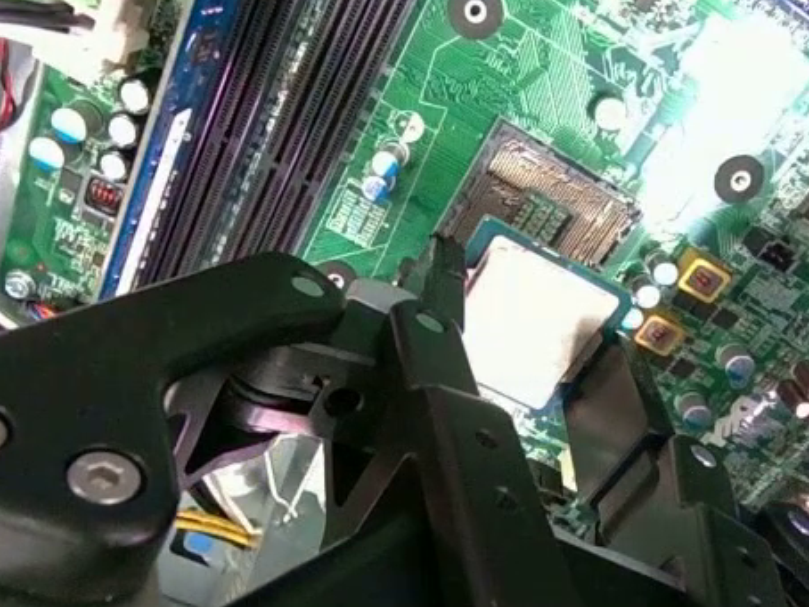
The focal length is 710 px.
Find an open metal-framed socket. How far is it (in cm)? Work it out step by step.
Pixel: (558, 189)
Edges: (468, 171), (608, 254)
Apparent span = sqrt((608 - 468)^2 + (254 - 171)^2) = 163 px
True span: about 4.1 cm
Distance from the camera = focal length * true span / apparent span = 710 * 4.1 / 163 = 17.9 cm
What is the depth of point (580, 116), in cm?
16.6
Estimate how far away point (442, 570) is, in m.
0.074
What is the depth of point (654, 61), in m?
0.159
